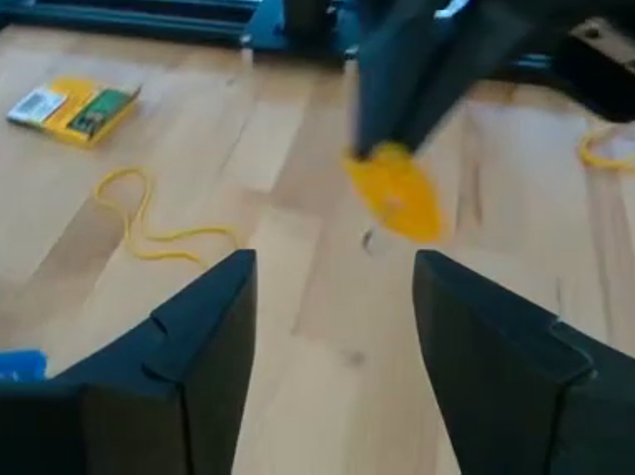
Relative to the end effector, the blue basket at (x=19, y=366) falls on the left.
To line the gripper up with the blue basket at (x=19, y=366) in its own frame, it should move 14.6 centimeters to the left and 12.6 centimeters down.
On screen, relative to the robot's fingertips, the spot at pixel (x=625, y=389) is lower.
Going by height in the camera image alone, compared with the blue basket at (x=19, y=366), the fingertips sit higher.
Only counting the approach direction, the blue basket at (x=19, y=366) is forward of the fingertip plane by 12.7 centimeters.
